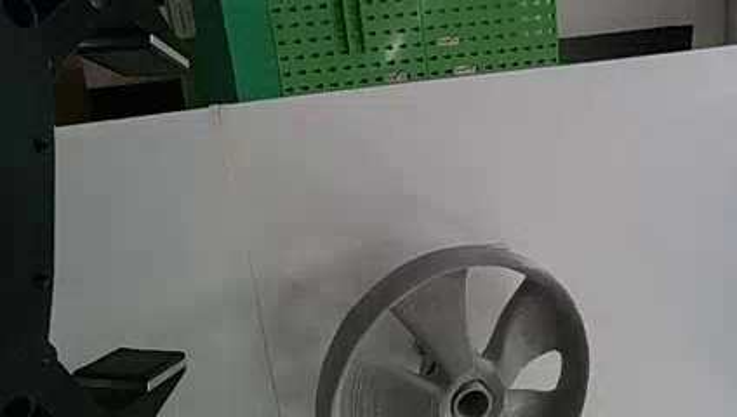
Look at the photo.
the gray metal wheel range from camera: 340 millimeters
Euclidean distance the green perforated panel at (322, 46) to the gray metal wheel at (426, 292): 1025 millimeters
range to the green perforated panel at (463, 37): 1215 millimeters
